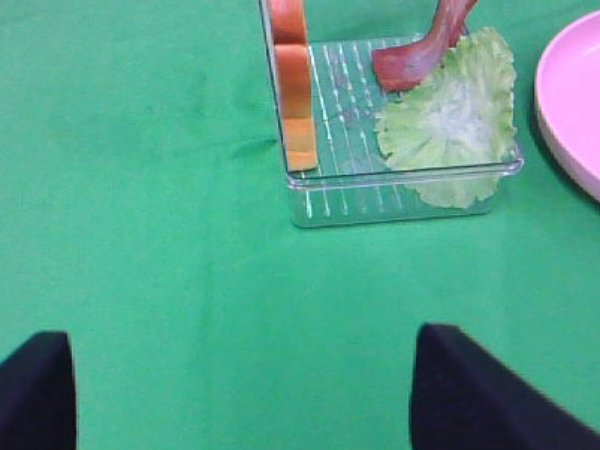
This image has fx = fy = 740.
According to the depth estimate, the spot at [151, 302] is 0.41 m from the camera.
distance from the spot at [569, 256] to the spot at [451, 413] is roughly 0.36 m
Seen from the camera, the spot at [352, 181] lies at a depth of 0.41 m.
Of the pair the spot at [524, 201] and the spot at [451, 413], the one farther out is the spot at [524, 201].
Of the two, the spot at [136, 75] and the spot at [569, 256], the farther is the spot at [136, 75].
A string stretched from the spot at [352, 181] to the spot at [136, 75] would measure 0.21 m.
